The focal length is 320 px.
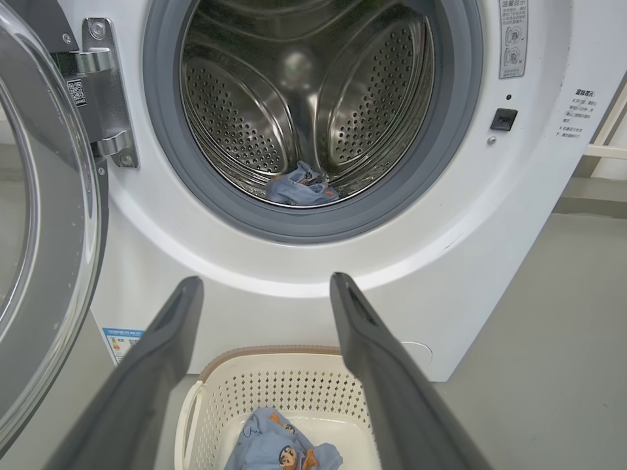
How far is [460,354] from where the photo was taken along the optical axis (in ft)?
1.813

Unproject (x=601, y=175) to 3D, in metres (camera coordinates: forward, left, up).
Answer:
(1.401, -1.171, 0.245)

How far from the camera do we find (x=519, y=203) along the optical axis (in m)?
0.390

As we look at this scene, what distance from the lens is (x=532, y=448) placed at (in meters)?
0.533

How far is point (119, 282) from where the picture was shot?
397 millimetres

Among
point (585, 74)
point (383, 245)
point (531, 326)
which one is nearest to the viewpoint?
point (585, 74)

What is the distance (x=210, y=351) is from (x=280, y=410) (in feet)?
0.482

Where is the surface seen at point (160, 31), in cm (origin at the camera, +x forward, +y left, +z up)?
(26.7, 13.7, 18.4)

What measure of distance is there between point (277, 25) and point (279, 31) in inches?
0.39

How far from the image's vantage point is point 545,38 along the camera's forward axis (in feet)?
1.005

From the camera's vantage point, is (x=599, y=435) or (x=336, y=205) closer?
(x=336, y=205)

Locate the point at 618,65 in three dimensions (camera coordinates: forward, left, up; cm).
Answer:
(31.2, -28.5, 15.8)

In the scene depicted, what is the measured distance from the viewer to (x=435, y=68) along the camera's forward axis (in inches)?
13.68

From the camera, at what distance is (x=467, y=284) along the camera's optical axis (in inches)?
18.00

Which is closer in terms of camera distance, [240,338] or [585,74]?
[585,74]

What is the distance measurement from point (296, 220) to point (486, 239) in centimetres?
23.1

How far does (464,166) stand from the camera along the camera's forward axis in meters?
0.379

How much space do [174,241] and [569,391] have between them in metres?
0.738

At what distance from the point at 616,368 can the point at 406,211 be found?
0.642 metres

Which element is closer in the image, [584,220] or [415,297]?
[415,297]

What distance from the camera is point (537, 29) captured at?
30.3 cm

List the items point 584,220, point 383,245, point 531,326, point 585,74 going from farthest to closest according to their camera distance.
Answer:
1. point 584,220
2. point 531,326
3. point 383,245
4. point 585,74

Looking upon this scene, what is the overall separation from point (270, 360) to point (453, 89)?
0.408 metres
